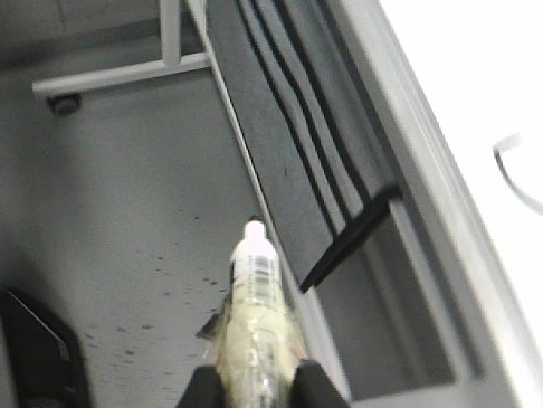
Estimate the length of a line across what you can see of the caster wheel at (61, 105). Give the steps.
Physical size ≈ 6.4 cm
Opposite edges: (50, 108), (81, 102)
Apparent size = √((81 − 50)² + (108 − 102)²) = 32 px
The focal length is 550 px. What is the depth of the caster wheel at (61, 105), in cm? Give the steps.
Depth = focal length × physical size ÷ apparent size = 550 × 6.4 ÷ 32 = 110.0 cm
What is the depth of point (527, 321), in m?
0.26
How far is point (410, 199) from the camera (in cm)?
38.8
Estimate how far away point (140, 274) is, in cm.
107.8
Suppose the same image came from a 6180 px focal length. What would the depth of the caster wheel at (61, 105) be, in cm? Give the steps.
Depth = focal length × physical size ÷ apparent size = 6180 × 6.4 ÷ 32 = 1236.0 cm
